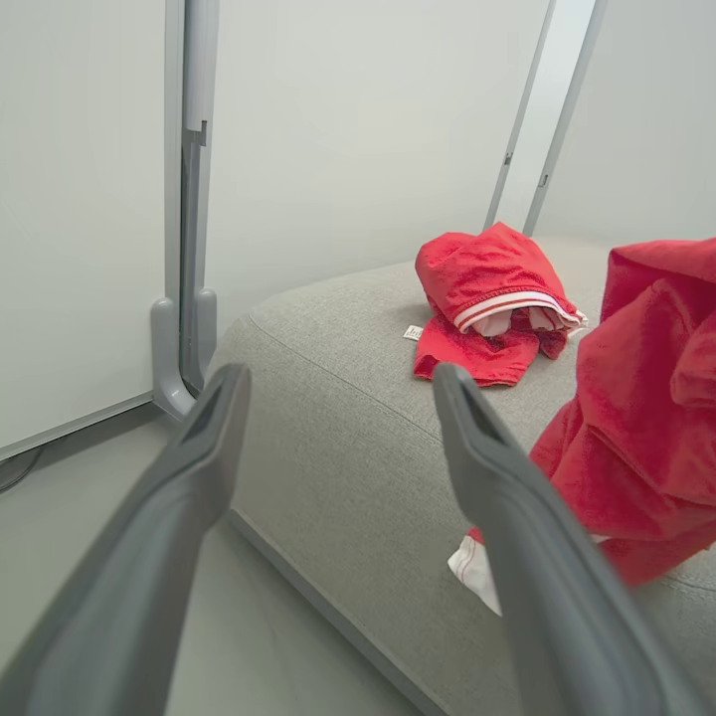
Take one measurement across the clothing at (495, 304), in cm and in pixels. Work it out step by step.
Real size: about 13.3 cm
Edges: (430, 303), (574, 306)
Apparent size = sqrt((574 - 430)^2 + (306 - 303)^2) = 144 px
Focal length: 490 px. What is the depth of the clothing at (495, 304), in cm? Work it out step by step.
Distance from the camera = focal length * real size / apparent size = 490 * 13.3 / 144 = 45.3 cm
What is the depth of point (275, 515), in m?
0.507
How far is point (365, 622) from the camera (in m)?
0.450
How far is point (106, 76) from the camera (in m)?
0.563
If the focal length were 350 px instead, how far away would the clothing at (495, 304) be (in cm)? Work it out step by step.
Distance from the camera = focal length * real size / apparent size = 350 * 13.3 / 144 = 32.3 cm
